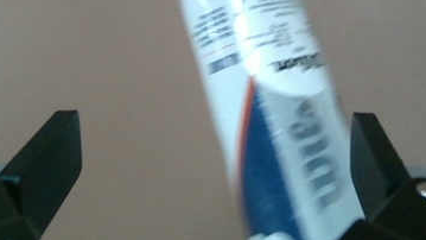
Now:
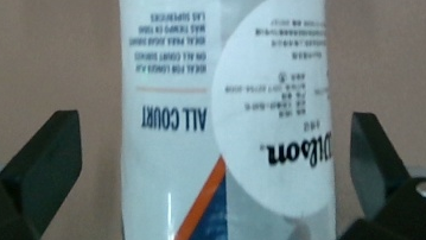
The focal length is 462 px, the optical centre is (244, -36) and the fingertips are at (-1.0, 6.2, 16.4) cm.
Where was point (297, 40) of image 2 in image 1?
[277, 7]
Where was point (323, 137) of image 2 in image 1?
[309, 56]
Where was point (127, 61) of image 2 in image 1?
[195, 46]
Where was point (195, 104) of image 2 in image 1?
[231, 52]
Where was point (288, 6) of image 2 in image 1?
out of view
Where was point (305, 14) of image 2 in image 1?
out of view
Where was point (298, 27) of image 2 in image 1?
[276, 0]
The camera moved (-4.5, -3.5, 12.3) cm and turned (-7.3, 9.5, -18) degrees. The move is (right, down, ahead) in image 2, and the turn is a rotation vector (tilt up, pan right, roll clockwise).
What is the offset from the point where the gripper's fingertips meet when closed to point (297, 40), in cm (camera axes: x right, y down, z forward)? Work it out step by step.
Same point in image 1: (277, 7)
Lens distortion: small
Corrected for the turn = (277, 7) rotated by (7.3, -9.5, 18) degrees = (196, -55)
Disparity in x = 196 - 297 = -101 px
Pixels from centre = 196 - 244 = -48 px
Depth = (focal length * move right - pixels from centre * move ahead) / disparity = (462 * (-4.5) - (-48) * 12.3) / (-101) = (-2079 - (-590.4)) / (-101) = -1488.6 / (-101) = 14.7 cm
Right of the camera = (x - centre x) * depth / focal length = (297 - 244) * 14.7 / 462 = 1.7 cm
Down from the camera = (y - centre y) * depth / focal length = (40 - (-36)) * 14.7 / 462 = 2.4 cm
Offset = (right, down, depth) - fingertips = (1.7, 2.4, 14.7) - (-1.0, 6.2, 16.4) = (2.7, -3.8, -1.7) cm
Between the fingers? no
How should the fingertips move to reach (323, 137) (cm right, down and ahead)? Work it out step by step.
Same point in image 1: (309, 56)
Lens distortion: small
Corrected for the turn = (309, 56) rotated by (7.3, -9.5, 18) degrees = (211, 0)
Disparity in y = 0 - 137 = -137 px
Pixels from centre = 0 - (-36) = 36 px
Depth = (focal length * move down - pixels from centre * move ahead) / disparity = (462 * (-3.5) - 36 * 12.3) / (-137) = (-1617 - 442.8) / (-137) = -2059.8 / (-137) = 15.0 cm
Right of the camera = (x - centre x) * depth / focal length = (323 - 244) * 15.0 / 462 = 2.6 cm
Down from the camera = (y - centre y) * depth / focal length = (137 - (-36)) * 15.0 / 462 = 5.6 cm
Offset = (right, down, depth) - fingertips = (2.6, 5.6, 15.0) - (-1.0, 6.2, 16.4) = (3.6, -0.6, -1.4) cm
Between the fingers? maybe
